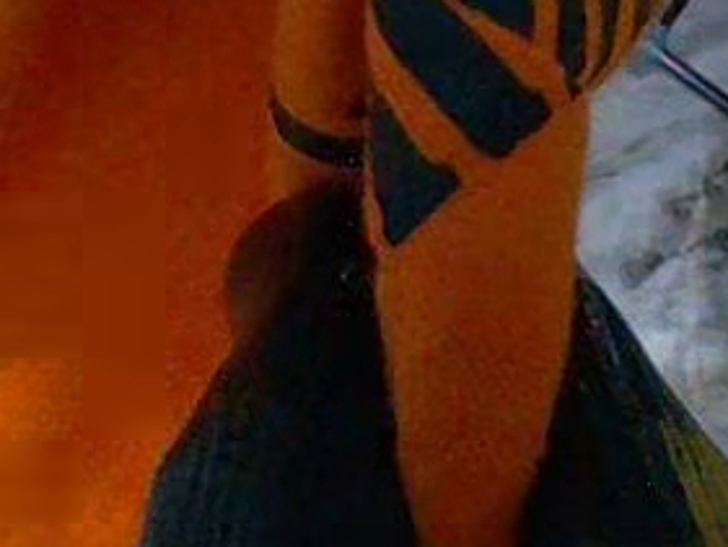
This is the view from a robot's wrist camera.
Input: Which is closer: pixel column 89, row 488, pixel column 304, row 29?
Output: pixel column 304, row 29
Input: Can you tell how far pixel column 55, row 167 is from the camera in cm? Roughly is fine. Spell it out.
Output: ten centimetres
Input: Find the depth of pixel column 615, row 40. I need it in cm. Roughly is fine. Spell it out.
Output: six centimetres
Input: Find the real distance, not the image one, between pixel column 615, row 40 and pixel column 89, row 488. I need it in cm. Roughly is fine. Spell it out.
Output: eight centimetres
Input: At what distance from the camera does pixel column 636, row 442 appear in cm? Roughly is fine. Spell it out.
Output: six centimetres
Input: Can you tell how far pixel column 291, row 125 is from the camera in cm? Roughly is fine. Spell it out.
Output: eight centimetres
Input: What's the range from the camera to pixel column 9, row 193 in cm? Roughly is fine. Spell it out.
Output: ten centimetres
